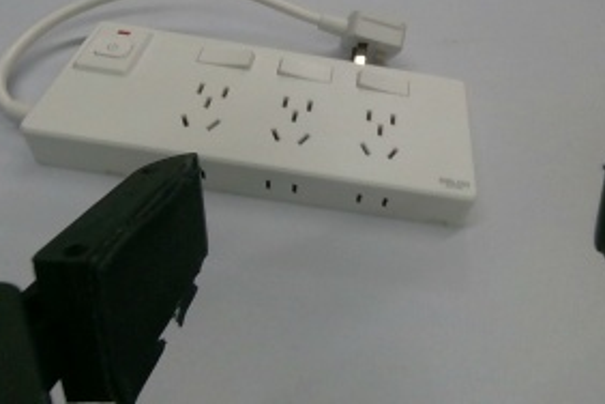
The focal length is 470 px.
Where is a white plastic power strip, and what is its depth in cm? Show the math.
Location: (316, 130)
Opposite edges: (49, 88), (471, 154)
Span in pixels = √((471 - 49)² + (154 - 88)²) = 427 px
Physical span ≈ 21.2 cm
Distance from the camera = focal length × physical span / span in pixels = 470 × 21.2 / 427 = 23.3 cm
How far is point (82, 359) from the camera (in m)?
0.063
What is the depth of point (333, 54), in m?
0.313
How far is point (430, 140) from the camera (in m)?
0.239
